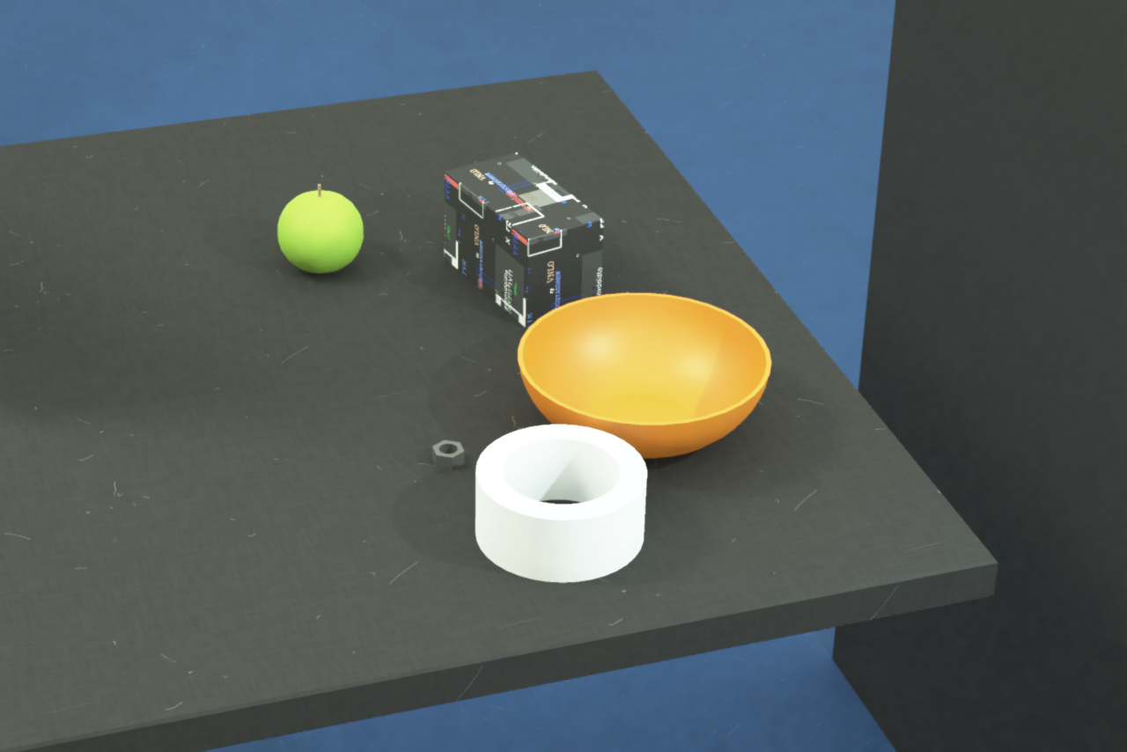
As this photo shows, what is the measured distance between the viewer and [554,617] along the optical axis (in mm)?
1685

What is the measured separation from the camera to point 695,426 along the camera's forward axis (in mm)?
1782

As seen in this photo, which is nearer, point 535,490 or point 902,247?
point 535,490

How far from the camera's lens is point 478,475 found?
5.676ft

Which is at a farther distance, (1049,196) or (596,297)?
(1049,196)

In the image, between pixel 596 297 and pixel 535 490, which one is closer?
pixel 535 490

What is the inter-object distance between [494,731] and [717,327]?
0.91m

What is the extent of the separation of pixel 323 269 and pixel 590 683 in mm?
878

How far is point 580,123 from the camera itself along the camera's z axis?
2.27 m

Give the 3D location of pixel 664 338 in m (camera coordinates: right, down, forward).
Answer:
(0.071, -0.026, 1.920)

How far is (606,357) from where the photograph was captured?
6.281 ft

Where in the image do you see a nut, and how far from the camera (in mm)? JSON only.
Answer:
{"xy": [448, 454], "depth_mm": 1818}

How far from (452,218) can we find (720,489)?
352mm

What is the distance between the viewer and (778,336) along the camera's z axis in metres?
1.98

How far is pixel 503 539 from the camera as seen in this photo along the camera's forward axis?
1.72 metres

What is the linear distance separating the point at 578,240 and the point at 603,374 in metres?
0.11

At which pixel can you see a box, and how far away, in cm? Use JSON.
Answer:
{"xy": [521, 237], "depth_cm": 194.9}

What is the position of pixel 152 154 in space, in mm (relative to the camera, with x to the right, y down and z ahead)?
(-332, -179, 2200)

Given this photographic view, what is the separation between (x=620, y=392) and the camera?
190.1 cm
